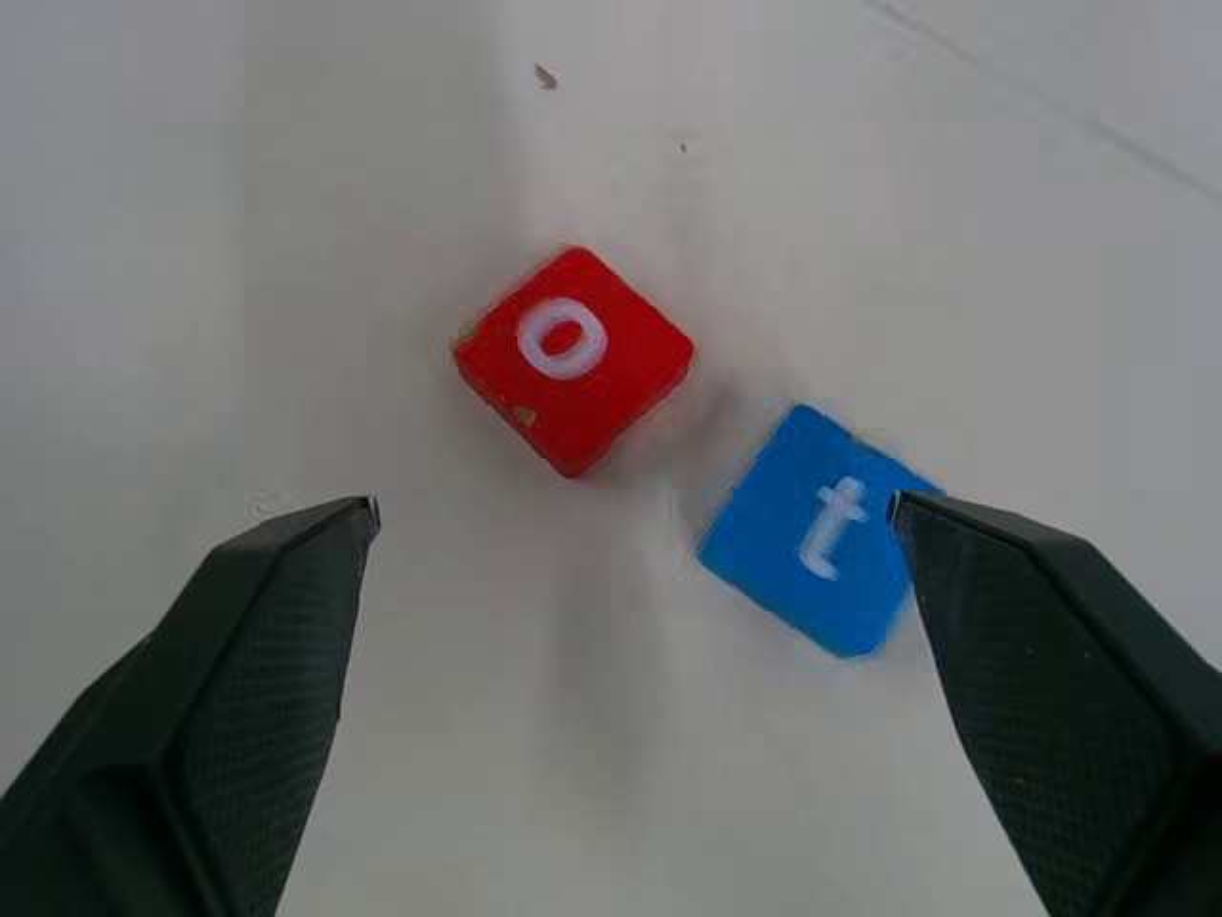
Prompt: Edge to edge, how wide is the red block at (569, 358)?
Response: 3.6cm

